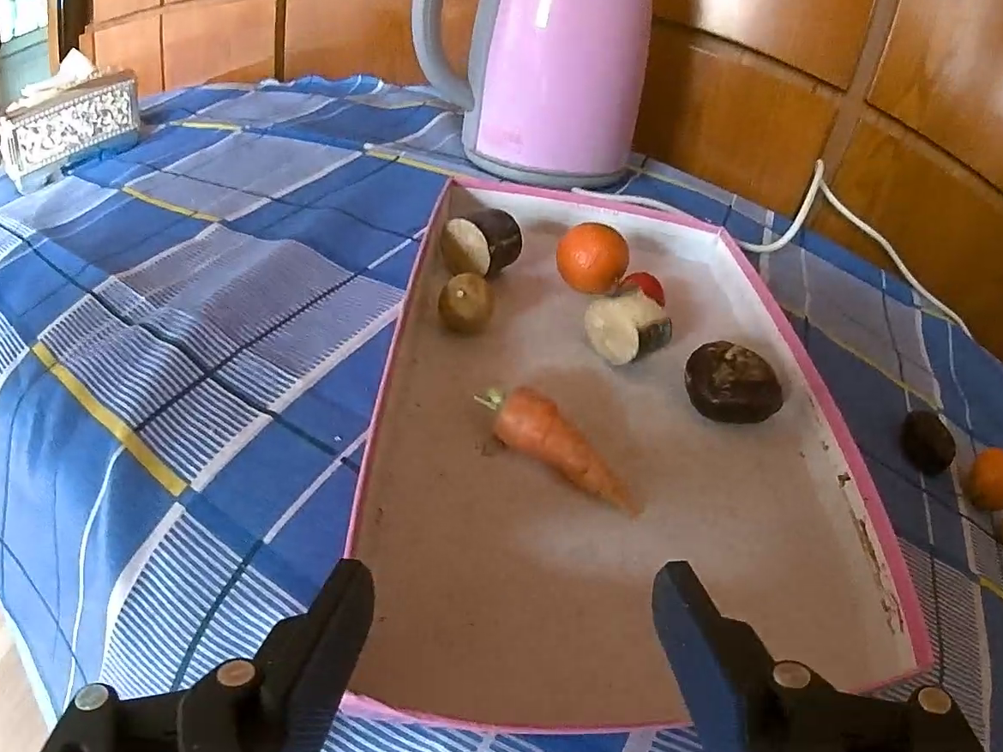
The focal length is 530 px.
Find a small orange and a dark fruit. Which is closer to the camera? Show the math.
Small orange: at (593, 254), depth ~ 26.2 cm
Dark fruit: at (731, 385), depth ~ 21.6 cm
Depths: 21.6 < 26.2
Closer: dark fruit
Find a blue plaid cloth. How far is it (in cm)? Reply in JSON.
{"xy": [160, 339], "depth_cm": 21.1}
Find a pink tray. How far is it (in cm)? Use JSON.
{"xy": [513, 586], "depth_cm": 16.4}
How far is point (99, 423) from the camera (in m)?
0.175
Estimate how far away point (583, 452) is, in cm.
18.8
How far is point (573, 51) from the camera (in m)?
0.315
